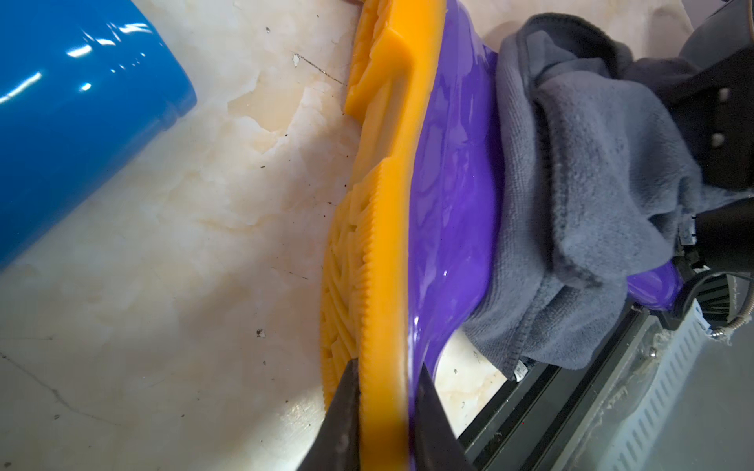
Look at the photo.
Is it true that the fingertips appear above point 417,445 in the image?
Yes.
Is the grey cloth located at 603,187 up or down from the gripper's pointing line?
Up.
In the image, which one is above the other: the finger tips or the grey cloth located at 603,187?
The grey cloth located at 603,187.
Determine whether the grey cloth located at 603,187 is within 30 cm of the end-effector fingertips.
Yes.
